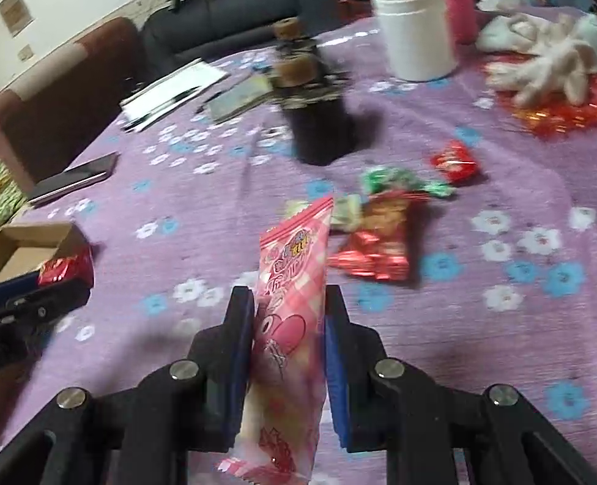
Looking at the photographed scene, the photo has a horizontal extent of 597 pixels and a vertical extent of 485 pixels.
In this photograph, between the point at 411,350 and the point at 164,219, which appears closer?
the point at 411,350

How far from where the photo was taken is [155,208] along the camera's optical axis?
37.9 centimetres

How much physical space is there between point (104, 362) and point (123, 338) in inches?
1.00

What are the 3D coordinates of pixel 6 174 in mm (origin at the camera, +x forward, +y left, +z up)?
(2010, 2036, 408)

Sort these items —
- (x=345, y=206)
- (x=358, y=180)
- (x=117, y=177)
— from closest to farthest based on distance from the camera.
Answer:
(x=345, y=206)
(x=358, y=180)
(x=117, y=177)

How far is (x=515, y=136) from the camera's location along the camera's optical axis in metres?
0.264

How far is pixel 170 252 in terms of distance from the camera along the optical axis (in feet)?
1.050

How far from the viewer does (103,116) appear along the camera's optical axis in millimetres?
1497

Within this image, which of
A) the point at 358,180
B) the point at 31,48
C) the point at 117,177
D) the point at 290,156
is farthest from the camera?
the point at 31,48

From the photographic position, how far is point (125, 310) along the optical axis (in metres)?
0.287

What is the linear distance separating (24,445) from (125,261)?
12.06 inches

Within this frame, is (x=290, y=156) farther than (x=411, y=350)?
Yes

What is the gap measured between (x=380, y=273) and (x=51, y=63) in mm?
1683

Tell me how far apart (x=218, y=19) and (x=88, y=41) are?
2.186 feet

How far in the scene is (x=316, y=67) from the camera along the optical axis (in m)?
0.305

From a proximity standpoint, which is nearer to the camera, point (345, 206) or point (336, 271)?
point (336, 271)

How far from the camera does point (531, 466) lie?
56mm

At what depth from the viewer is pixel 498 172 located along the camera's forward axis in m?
0.247

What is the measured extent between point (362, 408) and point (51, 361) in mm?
307

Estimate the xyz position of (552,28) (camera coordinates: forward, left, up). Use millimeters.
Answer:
(279, -272, 213)

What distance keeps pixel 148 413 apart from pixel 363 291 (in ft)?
0.595

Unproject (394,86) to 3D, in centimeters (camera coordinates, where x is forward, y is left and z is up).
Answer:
(39.2, -11.2, 17.5)

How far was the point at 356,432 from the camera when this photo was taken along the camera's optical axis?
69 millimetres
